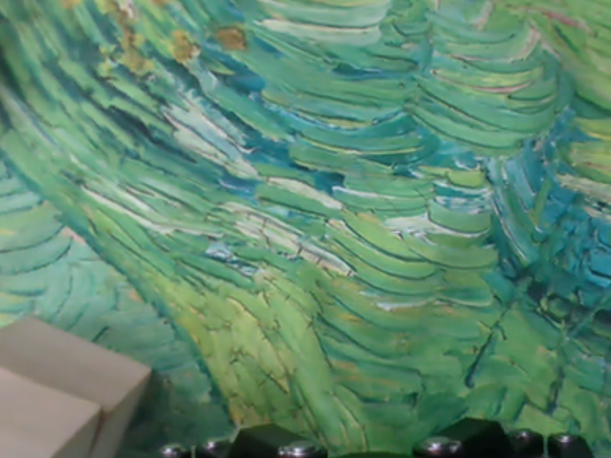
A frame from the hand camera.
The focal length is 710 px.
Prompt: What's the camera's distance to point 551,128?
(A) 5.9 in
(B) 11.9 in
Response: (B) 11.9 in

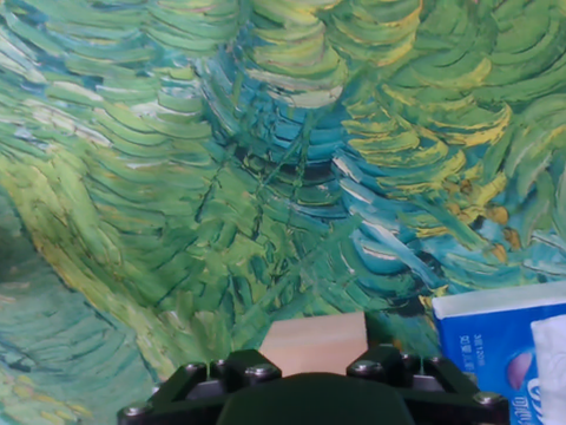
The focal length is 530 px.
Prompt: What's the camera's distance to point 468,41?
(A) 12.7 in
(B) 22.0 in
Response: (A) 12.7 in

